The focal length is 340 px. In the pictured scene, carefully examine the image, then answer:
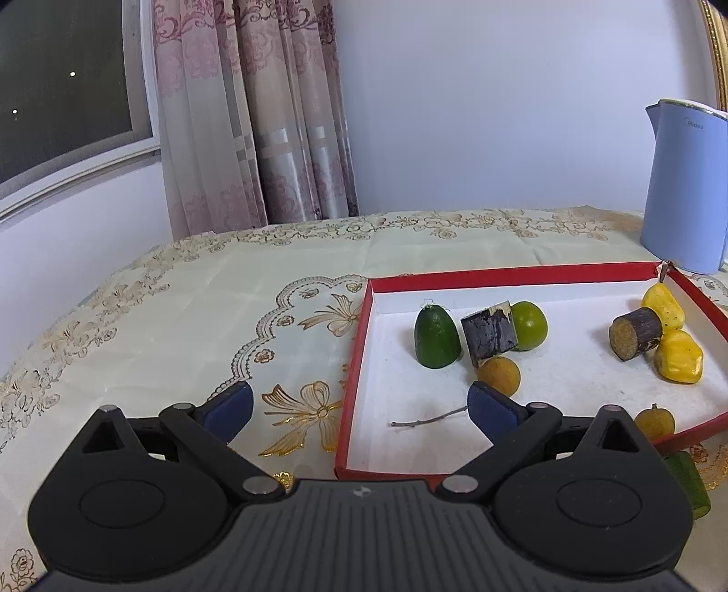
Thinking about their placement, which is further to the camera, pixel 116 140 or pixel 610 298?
pixel 116 140

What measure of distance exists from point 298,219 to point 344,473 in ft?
2.739

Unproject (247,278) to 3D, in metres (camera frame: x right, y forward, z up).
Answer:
(-0.145, 0.416, 0.032)

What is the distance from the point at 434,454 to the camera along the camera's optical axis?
174mm

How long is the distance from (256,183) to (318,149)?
0.961 ft

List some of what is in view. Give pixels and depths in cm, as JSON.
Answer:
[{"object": "thin twig", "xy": [438, 418], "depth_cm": 19.4}, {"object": "brown round fruit", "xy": [500, 374], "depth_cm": 18.9}, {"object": "round green fruit", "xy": [530, 324], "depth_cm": 21.9}, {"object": "dark block", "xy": [489, 336], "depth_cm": 20.3}, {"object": "dark cut cylinder", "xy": [634, 333], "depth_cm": 18.6}, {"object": "dark green fruit", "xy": [436, 337], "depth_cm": 22.4}]

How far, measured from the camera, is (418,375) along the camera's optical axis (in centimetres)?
23.1

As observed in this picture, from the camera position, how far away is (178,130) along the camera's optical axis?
2.251ft

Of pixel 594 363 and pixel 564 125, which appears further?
pixel 564 125

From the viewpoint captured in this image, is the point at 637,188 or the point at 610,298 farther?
the point at 637,188

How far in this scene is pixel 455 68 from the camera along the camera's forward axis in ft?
2.983

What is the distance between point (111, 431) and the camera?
0.074 m

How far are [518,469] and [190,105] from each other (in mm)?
905

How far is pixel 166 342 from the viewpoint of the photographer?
1.008 feet

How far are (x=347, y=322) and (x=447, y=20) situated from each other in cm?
113.2

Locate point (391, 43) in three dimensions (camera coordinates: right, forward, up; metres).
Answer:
(0.105, 0.944, 0.914)

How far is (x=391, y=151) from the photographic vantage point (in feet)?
3.815

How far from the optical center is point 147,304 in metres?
0.393
